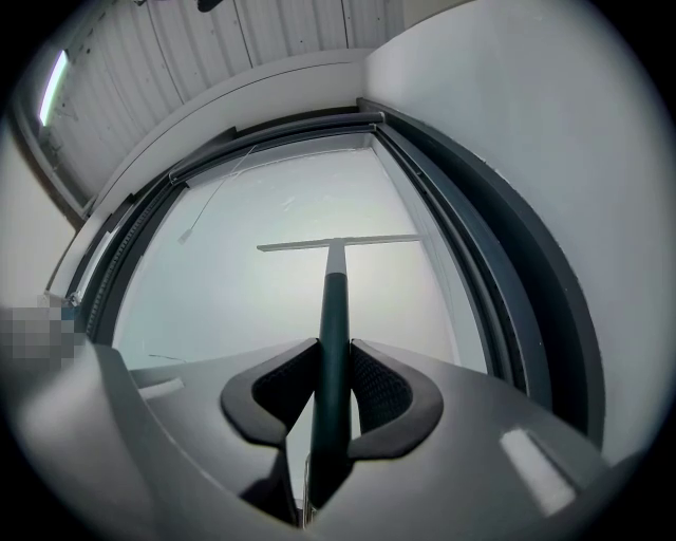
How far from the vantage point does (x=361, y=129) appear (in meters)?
0.38

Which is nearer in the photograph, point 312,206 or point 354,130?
point 312,206

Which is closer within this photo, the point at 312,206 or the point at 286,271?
the point at 286,271

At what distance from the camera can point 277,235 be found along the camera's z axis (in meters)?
0.27

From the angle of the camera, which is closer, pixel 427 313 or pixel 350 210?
pixel 427 313

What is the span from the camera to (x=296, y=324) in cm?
18.8

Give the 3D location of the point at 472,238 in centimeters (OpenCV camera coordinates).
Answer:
(13.3, -2.7, 13.2)

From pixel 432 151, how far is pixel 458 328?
27.9 centimetres

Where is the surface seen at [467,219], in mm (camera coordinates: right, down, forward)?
(137, -49, 142)

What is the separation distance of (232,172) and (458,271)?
690mm

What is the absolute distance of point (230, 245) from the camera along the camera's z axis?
0.904 ft

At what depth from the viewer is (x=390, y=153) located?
1.035 feet

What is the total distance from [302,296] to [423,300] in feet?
0.51

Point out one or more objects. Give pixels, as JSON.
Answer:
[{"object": "squeegee", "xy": [336, 244]}, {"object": "window glass", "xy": [254, 201]}]

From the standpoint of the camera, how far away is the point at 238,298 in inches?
8.40

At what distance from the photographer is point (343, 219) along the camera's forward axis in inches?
10.98

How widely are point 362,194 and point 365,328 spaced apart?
10.12 inches

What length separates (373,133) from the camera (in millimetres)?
392
